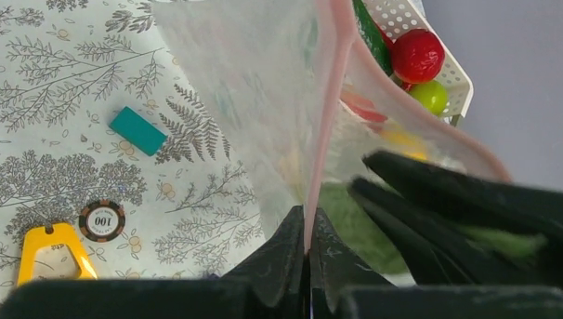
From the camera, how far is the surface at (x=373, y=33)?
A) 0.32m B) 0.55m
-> B
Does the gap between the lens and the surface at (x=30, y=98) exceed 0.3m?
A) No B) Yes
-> B
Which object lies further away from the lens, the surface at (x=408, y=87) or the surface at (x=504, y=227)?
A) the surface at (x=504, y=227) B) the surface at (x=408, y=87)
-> B
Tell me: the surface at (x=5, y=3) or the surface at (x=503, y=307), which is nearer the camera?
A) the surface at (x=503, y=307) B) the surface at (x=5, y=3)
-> A
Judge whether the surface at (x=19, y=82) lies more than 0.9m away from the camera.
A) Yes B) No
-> B
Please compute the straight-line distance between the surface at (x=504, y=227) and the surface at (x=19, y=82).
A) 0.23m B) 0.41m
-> B
